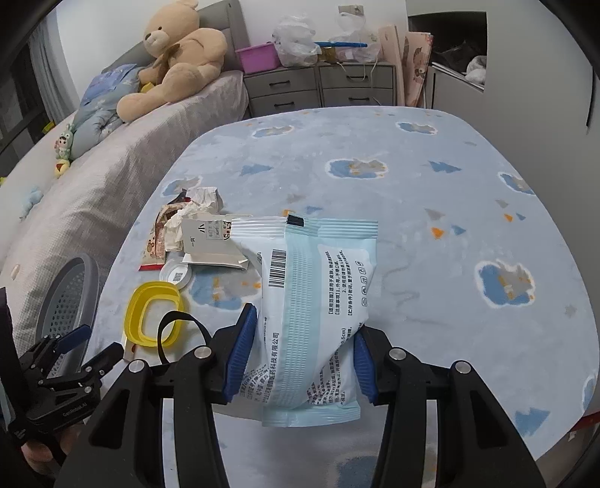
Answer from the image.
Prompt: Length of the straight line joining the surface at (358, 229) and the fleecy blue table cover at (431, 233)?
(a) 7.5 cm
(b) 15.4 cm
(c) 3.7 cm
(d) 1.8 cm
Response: (b) 15.4 cm

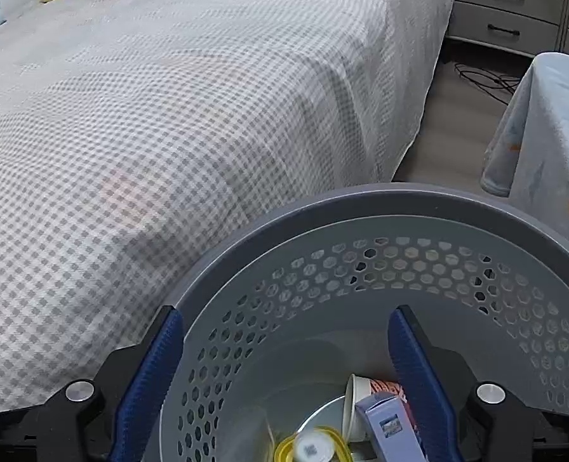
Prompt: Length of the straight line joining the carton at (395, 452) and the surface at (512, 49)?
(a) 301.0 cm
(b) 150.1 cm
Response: (b) 150.1 cm

